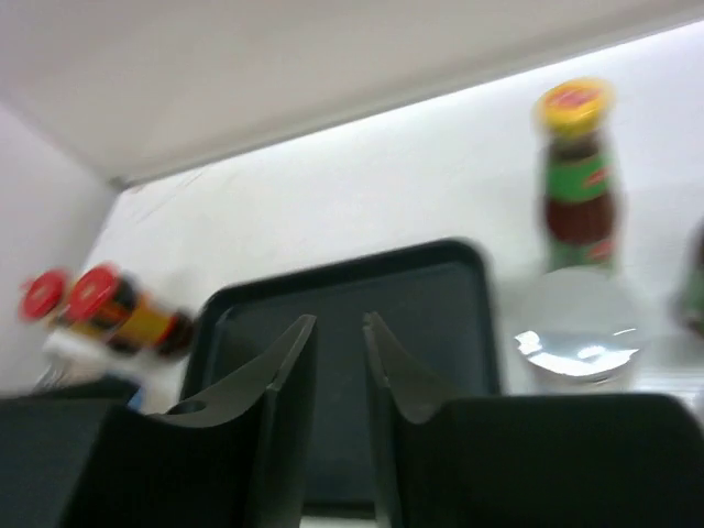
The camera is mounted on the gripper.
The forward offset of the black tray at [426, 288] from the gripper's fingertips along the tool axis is 179 mm.
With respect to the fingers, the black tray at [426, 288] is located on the right.
